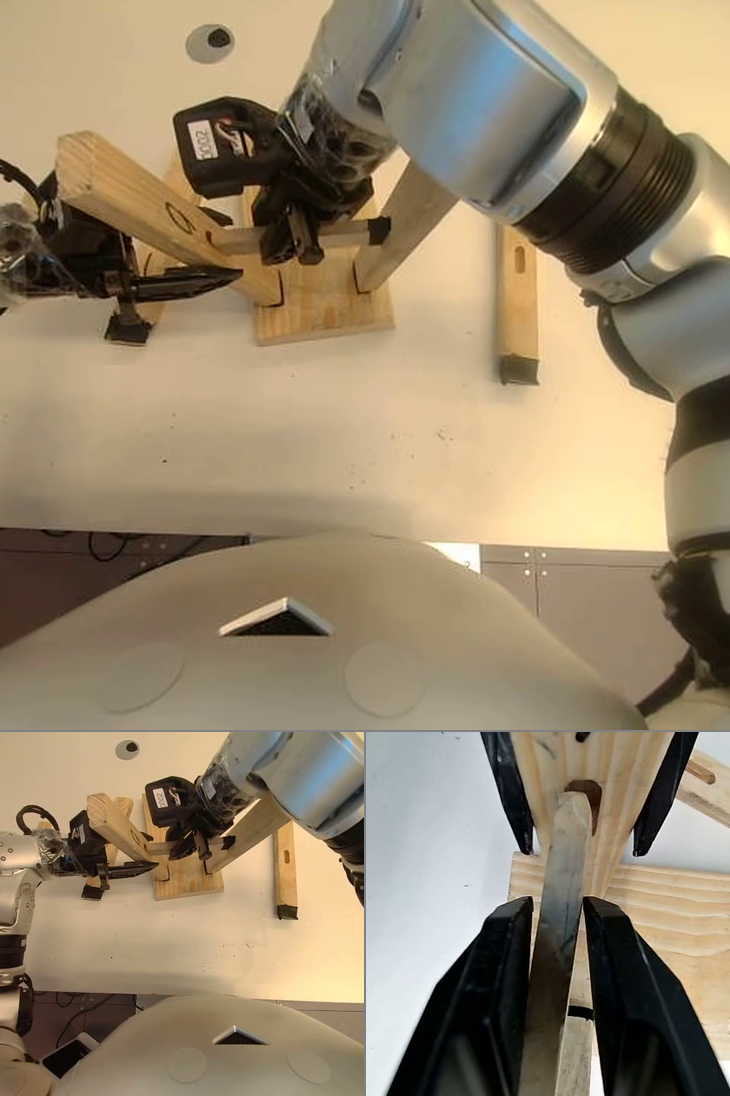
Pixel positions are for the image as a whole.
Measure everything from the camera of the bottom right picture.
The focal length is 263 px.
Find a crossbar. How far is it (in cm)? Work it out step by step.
Pixel: (561, 897)
Opposite edges: (535, 941), (575, 947)
Size in pixels = sqrt((575 - 535)**2 + (947 - 941)**2) = 40 px
True size ~ 1.3 cm
Distance from the camera = focal length * true size / size in pixels = 263 * 1.3 / 40 = 8.5 cm
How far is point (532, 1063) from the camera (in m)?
0.074
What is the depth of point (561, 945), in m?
0.083
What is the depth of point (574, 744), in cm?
9.2
